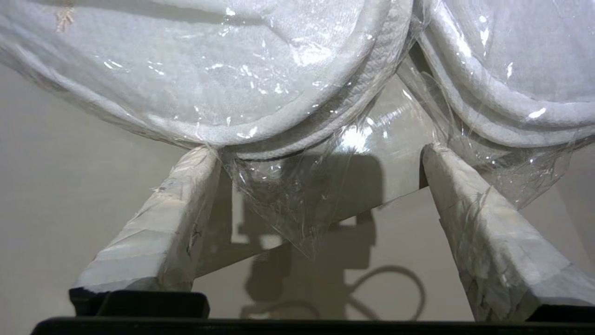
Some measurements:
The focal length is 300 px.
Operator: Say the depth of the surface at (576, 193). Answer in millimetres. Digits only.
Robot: 294
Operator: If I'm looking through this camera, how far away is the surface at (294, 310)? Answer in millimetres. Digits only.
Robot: 330
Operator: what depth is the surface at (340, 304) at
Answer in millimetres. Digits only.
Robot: 324
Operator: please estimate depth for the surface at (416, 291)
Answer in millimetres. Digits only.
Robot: 314
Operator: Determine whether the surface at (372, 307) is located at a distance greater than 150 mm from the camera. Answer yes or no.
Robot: yes
